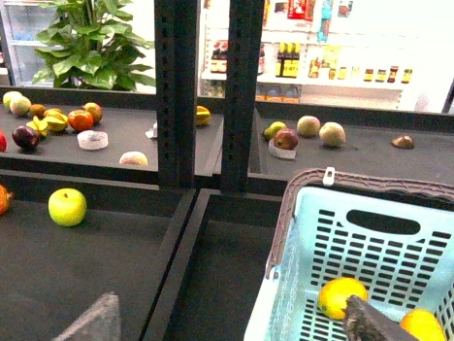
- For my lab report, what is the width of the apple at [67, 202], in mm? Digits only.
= 82
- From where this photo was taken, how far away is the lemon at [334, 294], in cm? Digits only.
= 62.3
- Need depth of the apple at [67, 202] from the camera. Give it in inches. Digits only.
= 33.9
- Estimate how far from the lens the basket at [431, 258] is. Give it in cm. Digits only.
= 60.7
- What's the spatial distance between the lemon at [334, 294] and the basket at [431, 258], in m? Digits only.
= 0.161
